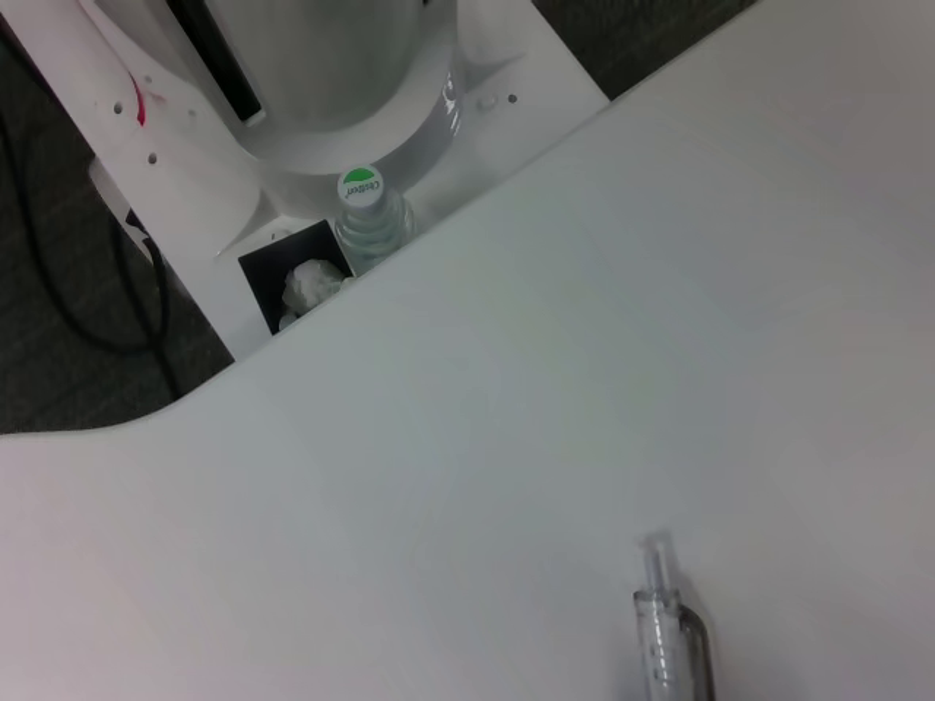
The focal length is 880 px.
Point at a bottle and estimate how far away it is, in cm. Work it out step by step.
Pixel: (374, 225)
Opposite edges: (336, 231), (405, 200)
Size in pixels = √((405 − 336)² + (231 − 200)²) = 76 px
True size ≈ 5.2 cm
Distance = focal length × true size ÷ size in pixels = 880 × 5.2 ÷ 76 = 60.2 cm
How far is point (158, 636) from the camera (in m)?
0.213
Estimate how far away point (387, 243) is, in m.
0.603
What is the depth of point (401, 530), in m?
0.217
